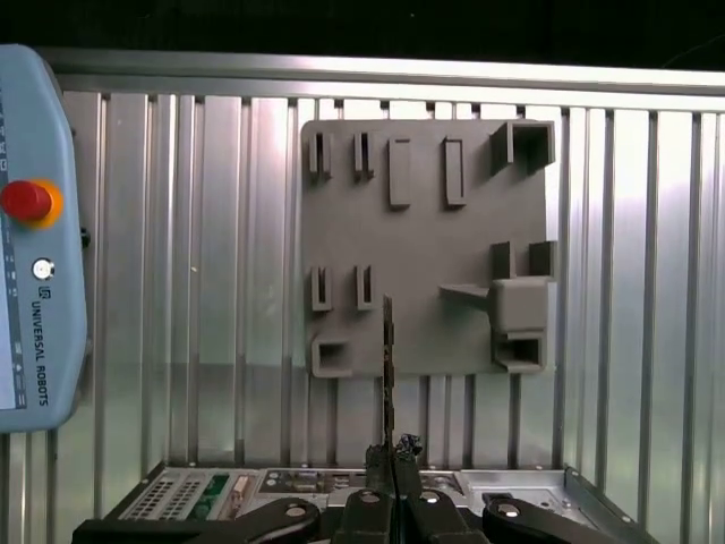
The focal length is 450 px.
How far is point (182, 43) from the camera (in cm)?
112.5
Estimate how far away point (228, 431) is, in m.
0.382
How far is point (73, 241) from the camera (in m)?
0.336
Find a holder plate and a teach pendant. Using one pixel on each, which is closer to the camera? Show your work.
Holder plate: at (419, 251), depth ≈ 37.8 cm
Teach pendant: at (34, 251), depth ≈ 33.4 cm
Comparison: 33.4 < 37.8
Closer: teach pendant
